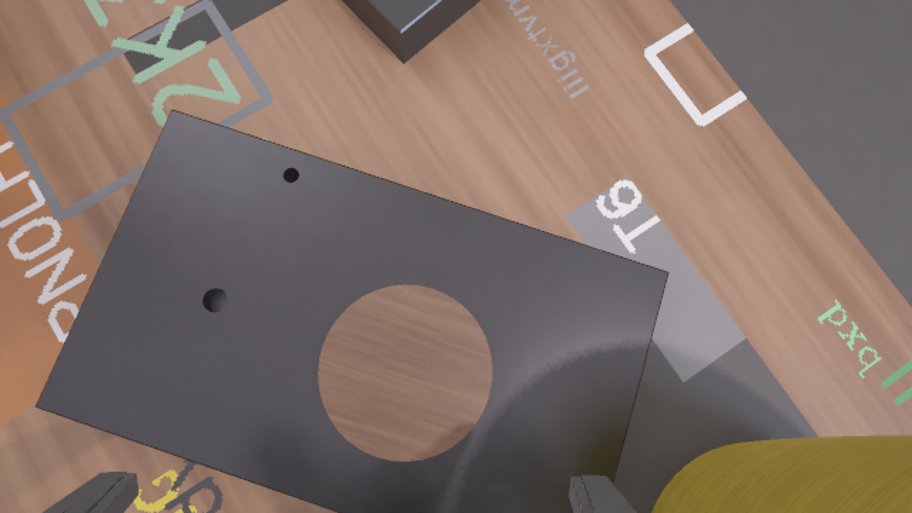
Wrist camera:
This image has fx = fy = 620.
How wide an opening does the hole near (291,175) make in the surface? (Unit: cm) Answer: about 0.4 centimeters
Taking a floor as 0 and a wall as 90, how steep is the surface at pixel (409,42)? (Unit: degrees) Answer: about 90 deg
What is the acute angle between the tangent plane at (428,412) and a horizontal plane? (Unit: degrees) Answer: about 0 deg
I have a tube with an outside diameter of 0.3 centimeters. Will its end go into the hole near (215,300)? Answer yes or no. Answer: yes
